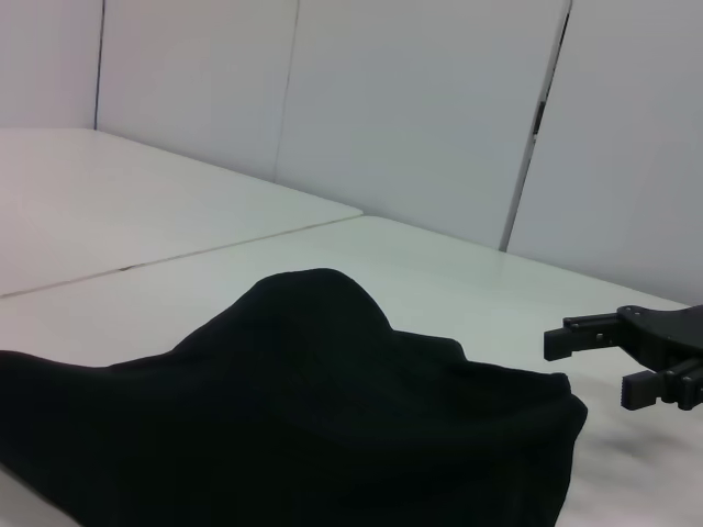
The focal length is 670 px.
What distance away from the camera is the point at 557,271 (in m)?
0.81

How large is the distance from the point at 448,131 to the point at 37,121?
0.65m

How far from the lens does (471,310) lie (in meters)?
0.62

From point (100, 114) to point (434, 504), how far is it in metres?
1.01

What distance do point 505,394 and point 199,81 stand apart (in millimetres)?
792

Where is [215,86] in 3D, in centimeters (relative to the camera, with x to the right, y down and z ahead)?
(-19.4, -27.6, 102.2)

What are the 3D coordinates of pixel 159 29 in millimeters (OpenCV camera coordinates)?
(-286, -372, 1050)

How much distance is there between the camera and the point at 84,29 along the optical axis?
3.553 ft

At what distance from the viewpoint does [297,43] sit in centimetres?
94.4

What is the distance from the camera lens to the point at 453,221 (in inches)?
34.89

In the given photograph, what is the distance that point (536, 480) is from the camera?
0.35m

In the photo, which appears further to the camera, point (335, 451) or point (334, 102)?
point (334, 102)

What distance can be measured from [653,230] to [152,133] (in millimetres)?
762

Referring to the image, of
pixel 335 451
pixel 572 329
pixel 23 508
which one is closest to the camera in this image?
pixel 23 508

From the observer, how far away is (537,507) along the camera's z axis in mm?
335

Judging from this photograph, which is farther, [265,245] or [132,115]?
[132,115]

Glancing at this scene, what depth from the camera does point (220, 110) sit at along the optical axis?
3.369ft

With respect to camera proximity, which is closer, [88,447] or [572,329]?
[88,447]

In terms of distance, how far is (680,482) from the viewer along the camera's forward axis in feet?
1.27

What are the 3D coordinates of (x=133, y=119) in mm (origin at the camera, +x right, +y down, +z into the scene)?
(-346, -245, 1110)

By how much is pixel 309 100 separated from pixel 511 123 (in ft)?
0.95

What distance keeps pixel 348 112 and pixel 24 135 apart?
48.5cm

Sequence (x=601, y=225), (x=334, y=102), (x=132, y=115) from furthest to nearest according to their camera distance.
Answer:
(x=132, y=115)
(x=334, y=102)
(x=601, y=225)
